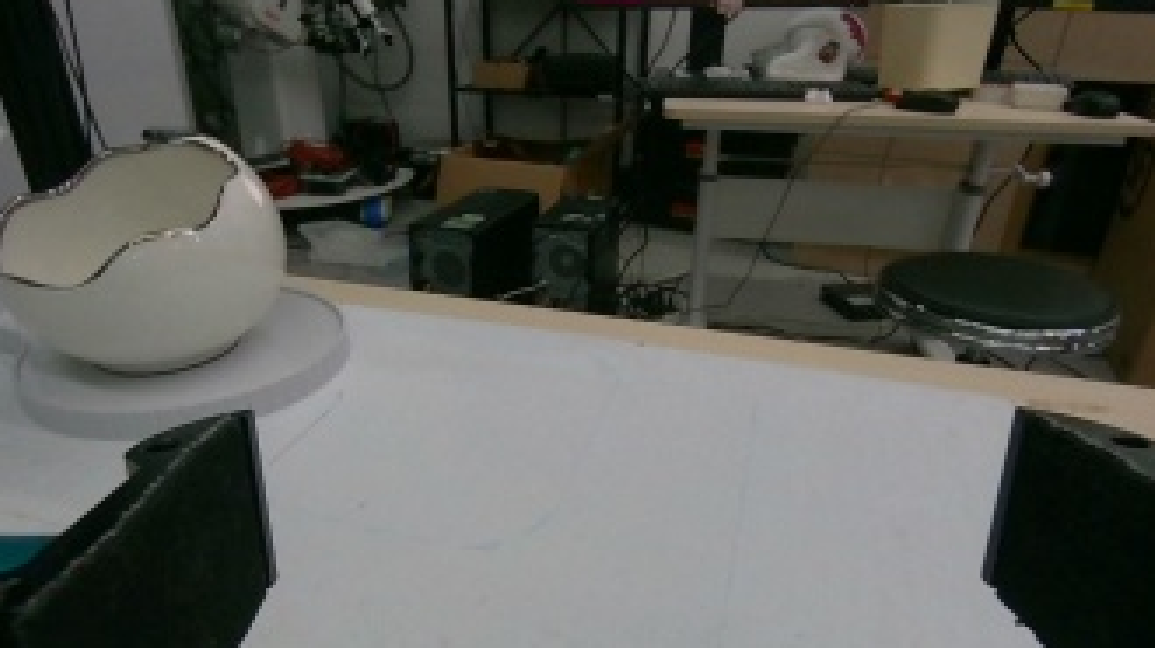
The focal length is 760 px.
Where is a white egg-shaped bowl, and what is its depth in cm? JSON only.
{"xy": [134, 253], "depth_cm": 32.5}
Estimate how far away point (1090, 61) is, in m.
2.04
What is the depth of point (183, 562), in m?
0.07
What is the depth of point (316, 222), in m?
2.72
